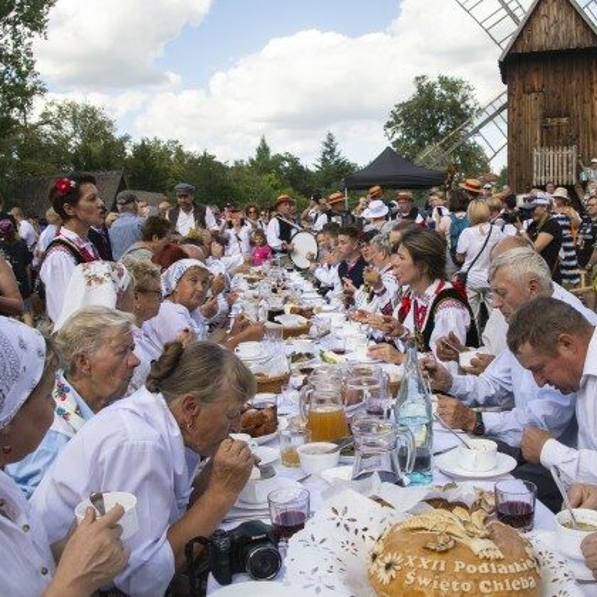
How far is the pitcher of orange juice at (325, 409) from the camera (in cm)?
286.9
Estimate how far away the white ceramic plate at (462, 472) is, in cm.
253.0
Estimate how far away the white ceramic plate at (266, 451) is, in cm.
273.9
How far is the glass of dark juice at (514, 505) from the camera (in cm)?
201.8
